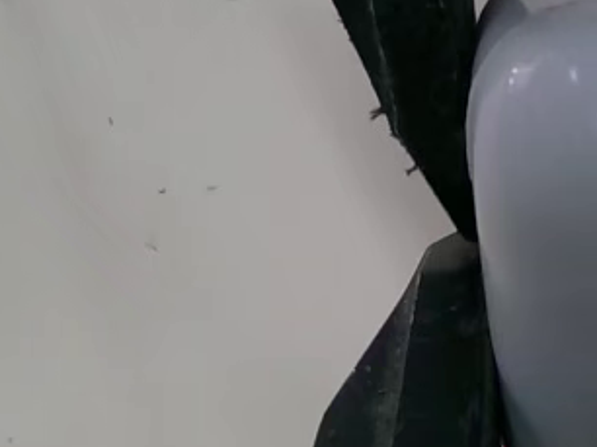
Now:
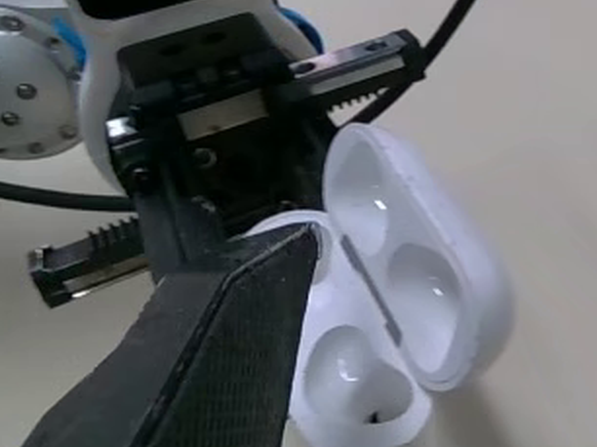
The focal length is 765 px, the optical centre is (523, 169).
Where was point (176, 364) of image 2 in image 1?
on the gripper
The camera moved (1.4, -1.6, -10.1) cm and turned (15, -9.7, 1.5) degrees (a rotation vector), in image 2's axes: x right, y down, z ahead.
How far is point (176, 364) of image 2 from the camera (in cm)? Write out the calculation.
In image 1: it moves with the camera, so can't triangulate
Depth by eye ≈ 6.5 cm
